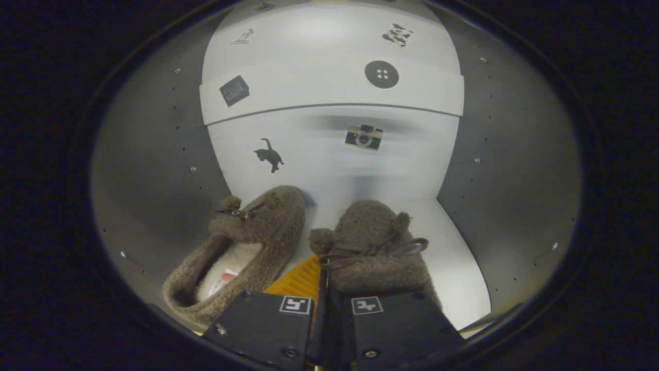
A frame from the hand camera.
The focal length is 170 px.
Q1. Tell me whether the spot at pixel x=329, y=125 is closer to the camera than the spot at pixel x=396, y=200.
(1) No (2) Yes
A1. (2)

Q2. Distance of the shoe cabinet at x=360, y=170 from the lens?
(1) 22.2 cm (2) 11.1 cm (3) 44.4 cm
A2. (1)

Q3. Is it the spot at pixel x=406, y=173 or the spot at pixel x=314, y=95 that's farther from the camera?
(1) the spot at pixel x=314, y=95 (2) the spot at pixel x=406, y=173
A3. (2)

Q4. Distance from the shoe cabinet at x=360, y=170 to the spot at pixel x=314, y=95?
(1) 6.8 cm (2) 12.5 cm
A4. (2)

Q5. the depth at the spot at pixel x=453, y=104?
(1) 14.9 cm (2) 24.0 cm
A5. (1)

